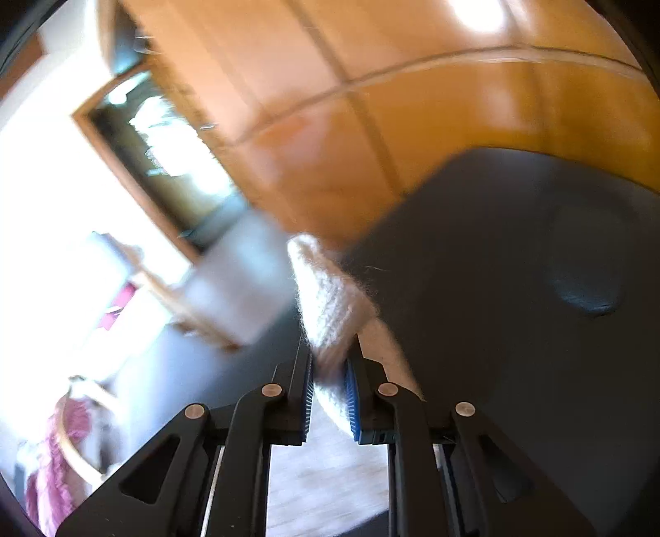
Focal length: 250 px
Point x=223, y=230: how much farther than point x=222, y=276? Tell me briefly. -> Around 66.3 centimetres, I think.
Is it point x=357, y=253 or point x=354, y=136 that's farther from the camera? Tell me briefly. -> That would be point x=354, y=136.
Point x=351, y=493 and point x=204, y=86: distance? Tell me briefly. -> The distance is about 109.8 centimetres.
Could you estimate how far point x=351, y=493 is from the camera? Tell me briefly. -> I'd estimate 13.5 centimetres.
How far apart are point x=357, y=253 and point x=202, y=200 in real space, point to point? Tell me briefly. -> Close to 320.4 centimetres.
How far is point x=204, y=86 from me, looking through this camera? Tell me briefly. -> Depth: 65.4 centimetres.
